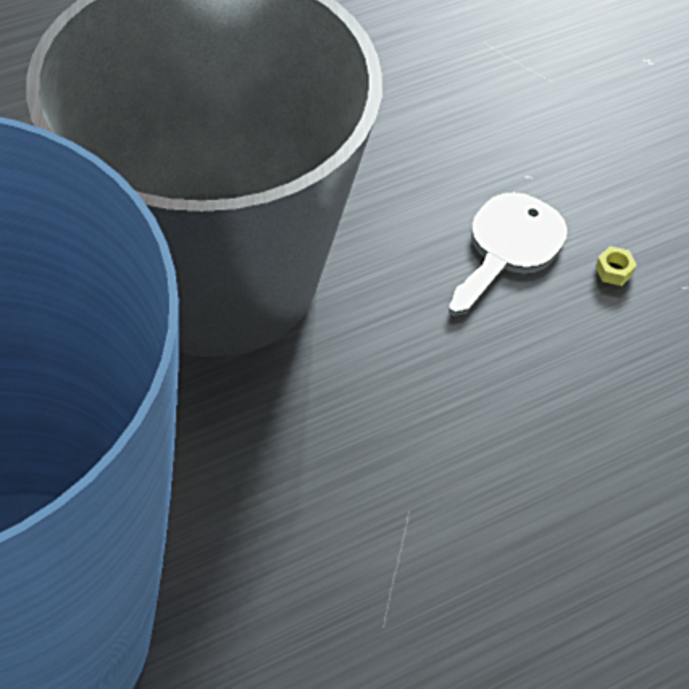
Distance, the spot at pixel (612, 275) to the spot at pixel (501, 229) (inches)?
approx. 1.4 inches
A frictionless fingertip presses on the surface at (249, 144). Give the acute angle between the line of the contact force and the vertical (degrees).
approx. 80°
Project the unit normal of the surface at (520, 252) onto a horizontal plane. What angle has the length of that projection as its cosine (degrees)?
approx. 90°
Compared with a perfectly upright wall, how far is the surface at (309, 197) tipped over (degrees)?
approx. 9°
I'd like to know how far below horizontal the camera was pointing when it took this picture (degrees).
approx. 55°
